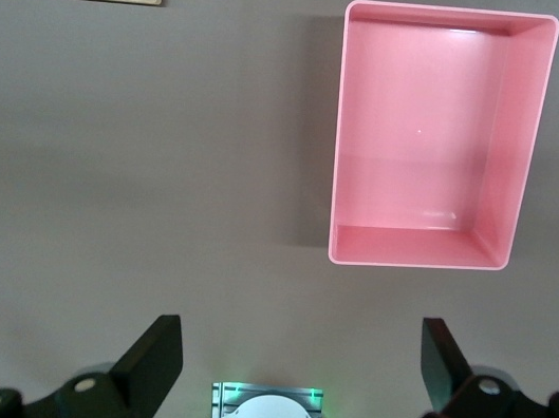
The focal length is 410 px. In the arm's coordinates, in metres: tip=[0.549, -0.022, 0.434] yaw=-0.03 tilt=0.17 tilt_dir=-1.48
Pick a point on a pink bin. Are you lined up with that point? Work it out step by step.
Pink bin: pixel (526, 145)
Where the gripper would land: (315, 134)
Gap right in the picture ≈ 0.259 m
Gap up in the picture ≈ -0.001 m
Picture right, in the arm's axes = (cos(yaw), sin(yaw)) = (cos(-0.03), sin(-0.03)) = (1.000, -0.030)
Picture up, in the arm's axes = (-sin(yaw), cos(yaw)) = (0.030, 1.000)
Move = gap right × picture right + gap up × picture up = 0.259 × (1.000, -0.030) + (-0.001) × (0.030, 1.000) = (0.259, -0.009) m
New position = tip + move = (0.549, -0.022) + (0.259, -0.009) = (0.808, -0.031) m
Length of the move = √(0.259² + (-0.009)²) = 0.259 m
Lined up (within 0.02 m)? 0.259 ≥ 0.02, so no
